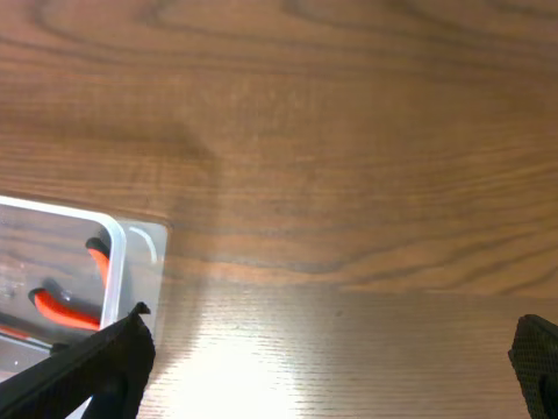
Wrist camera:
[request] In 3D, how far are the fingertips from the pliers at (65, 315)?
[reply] 34.2 cm
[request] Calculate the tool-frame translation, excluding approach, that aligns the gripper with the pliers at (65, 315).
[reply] left by 23.7 cm; down by 15.6 cm
